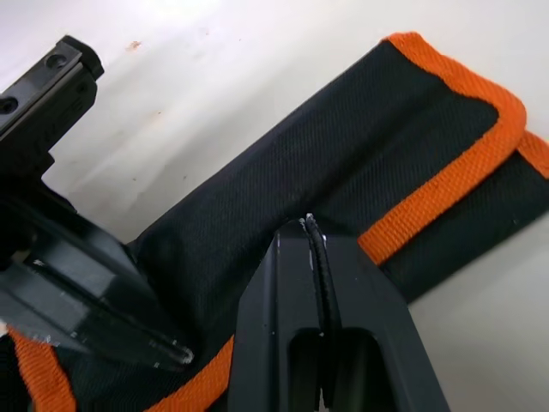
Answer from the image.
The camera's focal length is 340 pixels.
* **the spot at (318, 99) camera distance (centimetres):** 11.3
* **the spot at (289, 96) camera distance (centimetres):** 12.9
* **the spot at (282, 148) camera distance (centimetres):** 10.8
* **the spot at (218, 263) camera distance (centimetres):** 9.9
* **the spot at (122, 239) camera distance (centimetres):** 12.0
* **the spot at (169, 139) camera distance (centimetres):** 14.0
